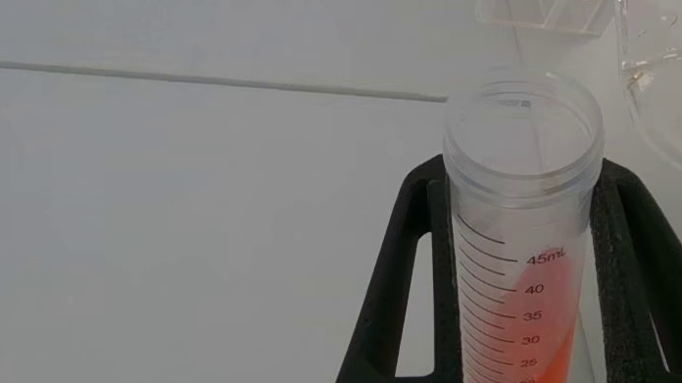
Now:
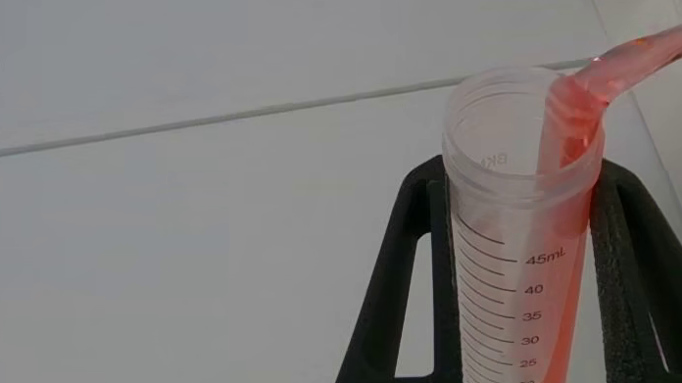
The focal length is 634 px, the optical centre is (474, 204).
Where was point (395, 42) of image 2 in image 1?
[318, 42]
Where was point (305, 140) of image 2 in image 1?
[202, 116]
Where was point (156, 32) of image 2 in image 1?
out of view
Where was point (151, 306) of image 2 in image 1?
out of view
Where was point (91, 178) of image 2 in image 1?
out of view
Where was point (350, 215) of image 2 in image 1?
[234, 202]
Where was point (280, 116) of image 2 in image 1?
[181, 85]
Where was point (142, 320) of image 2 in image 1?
out of view
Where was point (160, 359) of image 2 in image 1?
out of view
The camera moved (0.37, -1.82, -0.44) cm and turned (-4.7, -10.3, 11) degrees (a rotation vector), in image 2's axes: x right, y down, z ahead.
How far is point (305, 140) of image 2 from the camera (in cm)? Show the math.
Match in image 1: (202, 116)
Lens distortion: small
With the camera's turn undone = (202, 116) rotated by (4.7, 10.3, -11) degrees = (310, 110)
Shift in y = 110 - 140 = -30 px
Pixels from centre = 110 - 204 = -94 px
Depth = (focal length * move down - pixels from centre * move ahead) / shift = (634 * (-1.82) - (-94) * (-0.44)) / (-30) = (-1153.88 - 41.36) / (-30) = -1195.24 / (-30) = 39.8 cm
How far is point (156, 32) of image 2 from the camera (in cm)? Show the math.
Match in image 1: out of view, so can't triangulate
Depth by eye ~ 42.3 cm
